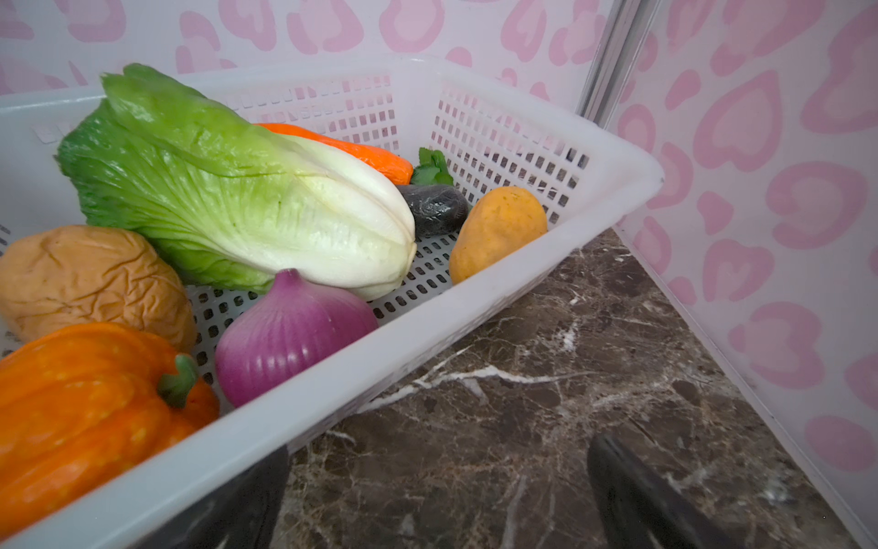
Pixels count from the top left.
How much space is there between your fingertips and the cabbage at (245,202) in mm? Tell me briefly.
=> The cabbage at (245,202) lies roughly 150 mm from the fingertips.
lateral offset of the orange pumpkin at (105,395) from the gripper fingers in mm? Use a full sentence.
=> I need to move sideways to line up with the orange pumpkin at (105,395), and the move is 110 mm left.
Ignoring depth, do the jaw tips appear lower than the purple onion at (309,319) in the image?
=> Yes.
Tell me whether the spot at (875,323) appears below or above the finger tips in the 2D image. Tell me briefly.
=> The spot at (875,323) appears above the finger tips in the 2D image.
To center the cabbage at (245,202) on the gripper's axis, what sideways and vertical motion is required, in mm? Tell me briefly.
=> It's 100 mm left and 46 mm up.
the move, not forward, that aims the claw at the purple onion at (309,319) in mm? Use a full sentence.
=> To center the purple onion at (309,319) on the tool axis, the gripper moves 59 mm left and 4 mm up.
